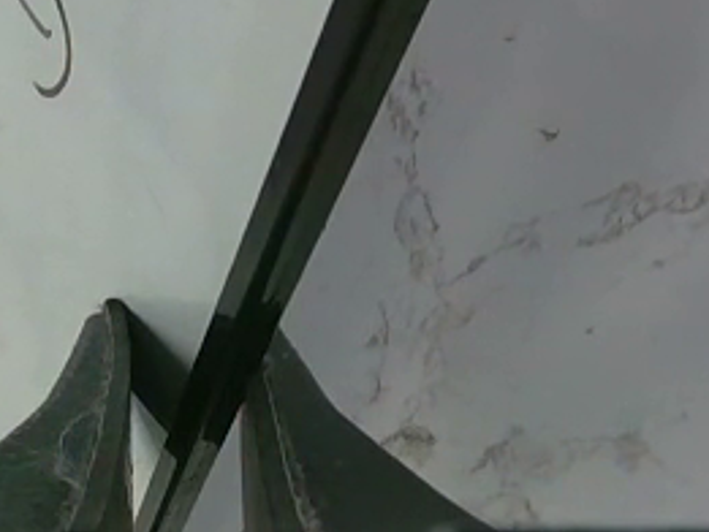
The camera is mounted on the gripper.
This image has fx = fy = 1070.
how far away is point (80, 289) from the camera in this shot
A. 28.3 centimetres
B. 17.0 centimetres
B.
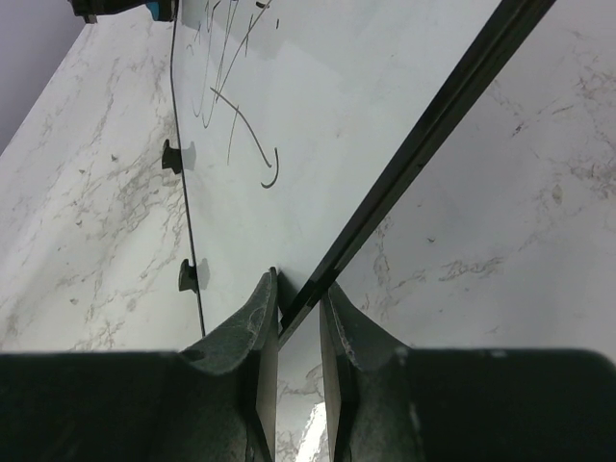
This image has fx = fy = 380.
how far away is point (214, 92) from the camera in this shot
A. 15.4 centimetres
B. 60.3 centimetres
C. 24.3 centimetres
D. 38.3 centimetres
C.
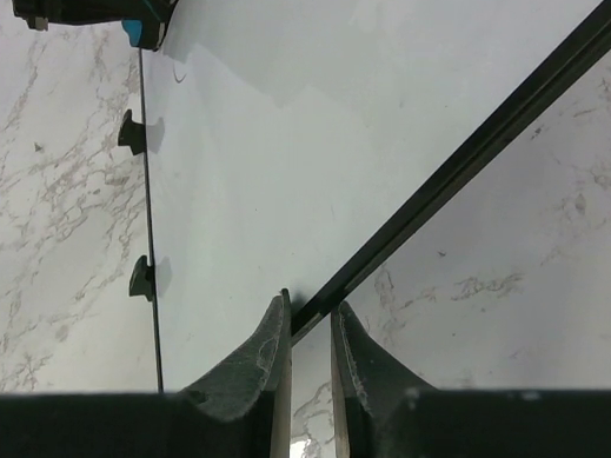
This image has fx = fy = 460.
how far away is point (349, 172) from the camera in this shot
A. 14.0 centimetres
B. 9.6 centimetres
A.
